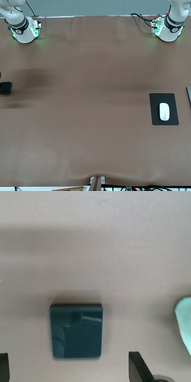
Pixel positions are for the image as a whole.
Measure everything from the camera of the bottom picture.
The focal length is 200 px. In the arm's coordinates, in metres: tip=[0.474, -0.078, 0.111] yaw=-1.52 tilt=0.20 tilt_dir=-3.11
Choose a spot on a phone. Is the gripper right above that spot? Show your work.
Phone: pixel (76, 331)
Going straight down, the gripper lands at: (73, 299)
Gap right in the picture ≈ 0.003 m
Gap up in the picture ≈ -0.041 m
Picture right, in the arm's axes = (cos(yaw), sin(yaw)) = (cos(-1.52), sin(-1.52)) = (0.051, -0.999)
Picture up, in the arm's axes = (-sin(yaw), cos(yaw)) = (0.999, 0.051)
Move = gap right × picture right + gap up × picture up = 0.003 × (0.051, -0.999) + (-0.041) × (0.999, 0.051) = (-0.041, -0.005) m
Goal = tip + move = (0.474, -0.078) + (-0.041, -0.005) = (0.433, -0.083) m
Length of the move = √((-0.041)² + (-0.005)²) = 0.041 m
Lined up (within 0.02 m)? 0.041 ≥ 0.02, so no
